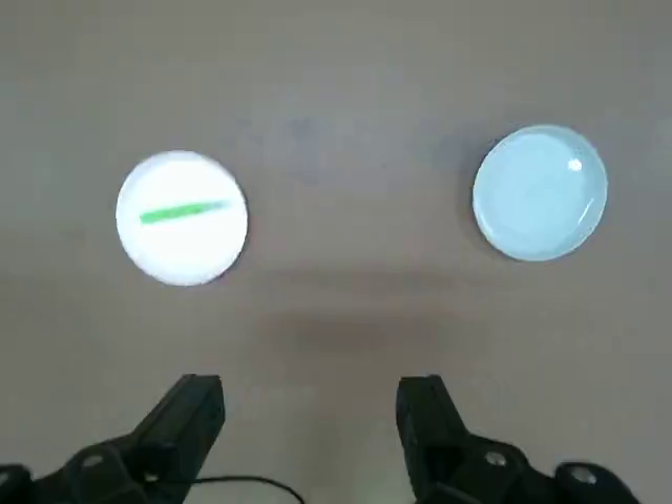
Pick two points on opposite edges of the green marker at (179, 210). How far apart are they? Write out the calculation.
True span ≈ 12.9 cm
Edges: (141, 219), (227, 201)
Span in the image = √((227 − 141)² + (219 − 201)²) = 88 px
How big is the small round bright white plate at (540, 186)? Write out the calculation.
True span ≈ 18.6 cm
Edges: (490, 243), (589, 144)
Span in the image = √((589 − 490)² + (243 − 144)²) = 140 px
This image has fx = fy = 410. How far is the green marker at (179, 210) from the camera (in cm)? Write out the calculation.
Distance = focal length × true span / span in the image = 410 × 12.9 / 88 = 60.1 cm
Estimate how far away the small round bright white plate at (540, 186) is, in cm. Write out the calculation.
Distance = focal length × true span / span in the image = 410 × 18.6 / 140 = 54.5 cm
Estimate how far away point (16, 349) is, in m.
0.615
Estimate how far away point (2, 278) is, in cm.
59.9
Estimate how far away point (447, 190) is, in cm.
57.2
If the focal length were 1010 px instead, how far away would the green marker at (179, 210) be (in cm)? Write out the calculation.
Distance = focal length × true span / span in the image = 1010 × 12.9 / 88 = 148.1 cm
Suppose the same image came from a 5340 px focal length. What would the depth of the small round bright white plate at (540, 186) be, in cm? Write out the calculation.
Distance = focal length × true span / span in the image = 5340 × 18.6 / 140 = 709.5 cm
